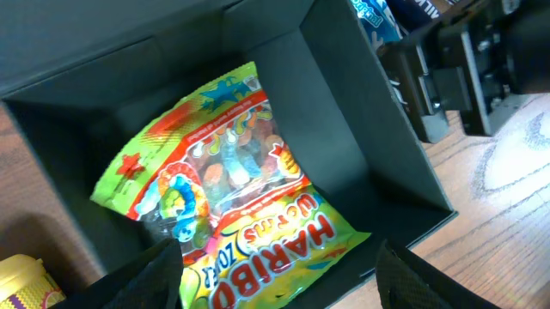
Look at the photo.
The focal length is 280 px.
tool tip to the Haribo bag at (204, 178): 12 centimetres
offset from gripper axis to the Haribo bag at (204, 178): left: 5 centimetres, down: 3 centimetres
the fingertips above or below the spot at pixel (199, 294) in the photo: above
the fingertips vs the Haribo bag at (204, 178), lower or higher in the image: lower
